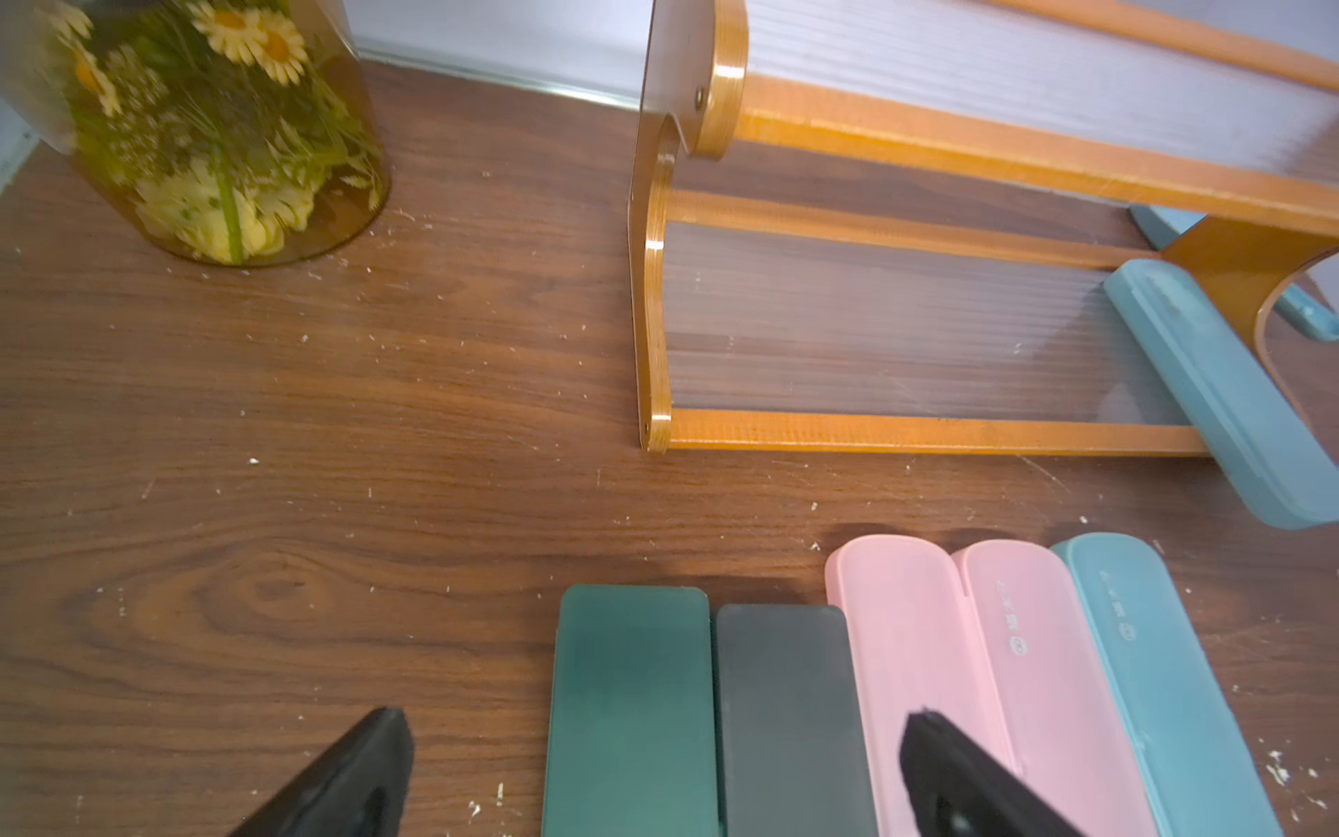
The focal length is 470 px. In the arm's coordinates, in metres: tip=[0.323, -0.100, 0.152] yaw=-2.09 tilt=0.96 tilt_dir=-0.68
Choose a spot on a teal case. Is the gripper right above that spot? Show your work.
Teal case: at (630, 780)
Going straight down, the gripper lands at: (610, 715)
Offset right in the picture ~ 0.009 m
Offset up in the picture ~ -0.022 m
Picture right, in the arm's axes = (cos(yaw), sin(yaw)) = (cos(-2.09), sin(-2.09)) = (-0.496, -0.868)
Picture up, in the arm's axes = (-sin(yaw), cos(yaw)) = (0.868, -0.496)
Move = offset right * picture right + offset up * picture up = 0.009 * (-0.496, -0.868) + (-0.022) * (0.868, -0.496) = (-0.024, 0.003) m
Target = tip + move = (0.323, -0.100) + (-0.024, 0.003) = (0.299, -0.097) m
Distance to move = sqrt((-0.024)**2 + 0.003**2) = 0.024 m
Lined up (within 0.02 m)? 0.024 >= 0.02, so no
